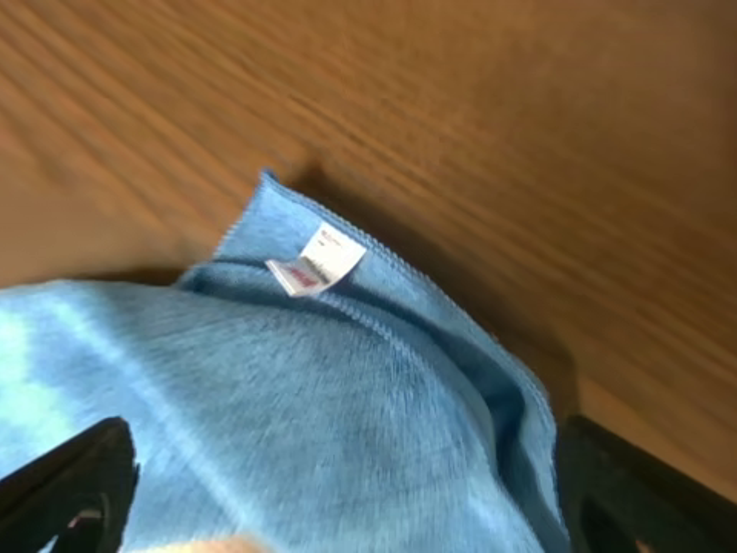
Which is farther out, the surface at (277,441) or the surface at (152,131)?
=> surface at (152,131)
Quick one: depth of the surface at (716,332)? (in cm) Leave out the unit.
=> 19.9
The surface at (168,327) — depth? (in cm) Leave out the unit.
=> 19.7
How much distance separates the camera from the surface at (123,168)? (in cm) Leave out the unit.
=> 22.4
Find the depth of the surface at (412,192). (in cm) Leave out the unit.
=> 21.2
